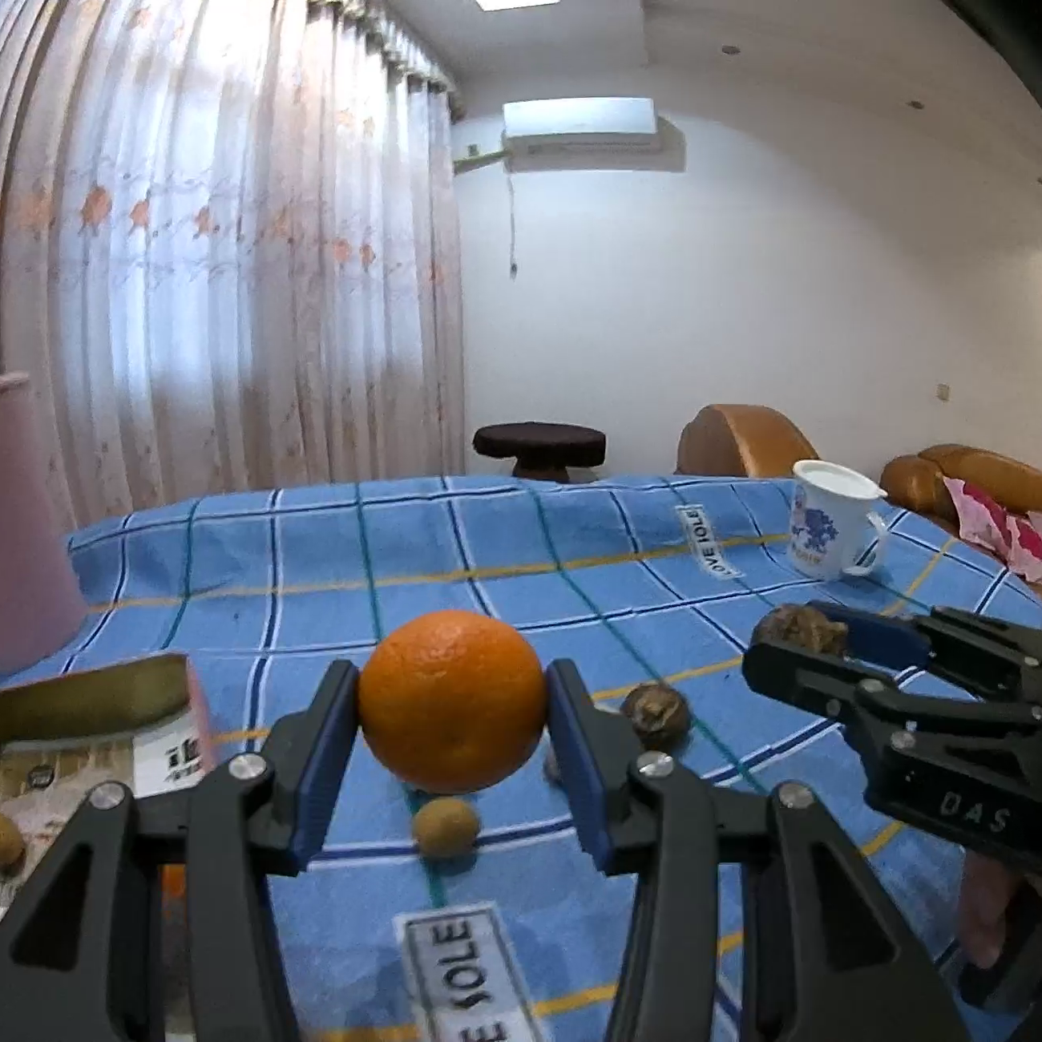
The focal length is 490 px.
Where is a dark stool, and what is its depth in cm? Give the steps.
Location: (543, 450)
Endpoints: (473, 444), (605, 457)
Span in the image = √((605 - 473)² + (457 - 444)²) = 133 px
Physical span ≈ 58.4 cm
Depth = focal length · physical span / span in the image = 490 · 58.4 / 133 = 215.2 cm
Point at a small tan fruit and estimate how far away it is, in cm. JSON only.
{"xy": [446, 826], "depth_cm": 16.3}
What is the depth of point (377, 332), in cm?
179.1
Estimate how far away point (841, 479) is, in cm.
36.6
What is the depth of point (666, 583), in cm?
38.0
